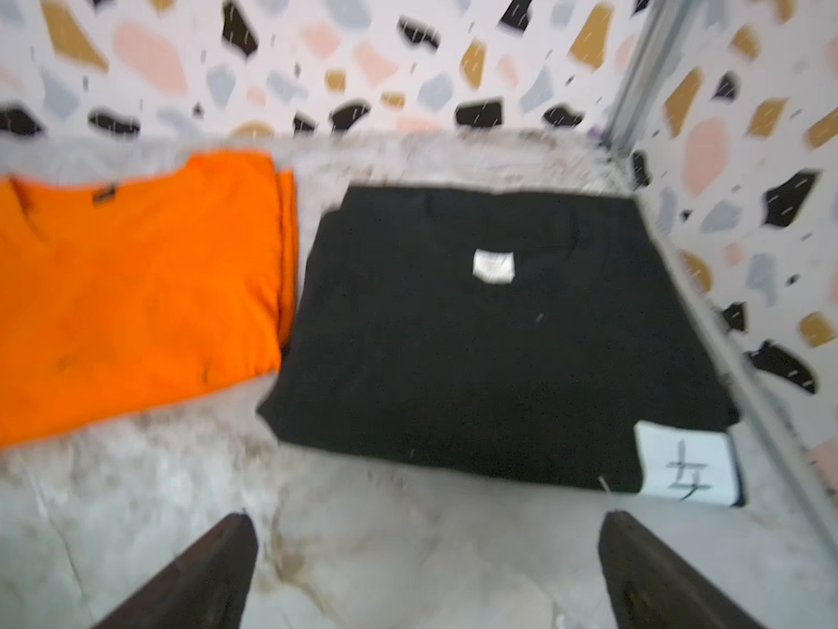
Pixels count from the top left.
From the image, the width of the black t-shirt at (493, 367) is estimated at 27.1 cm.
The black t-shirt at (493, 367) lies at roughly 22.4 cm from the camera.
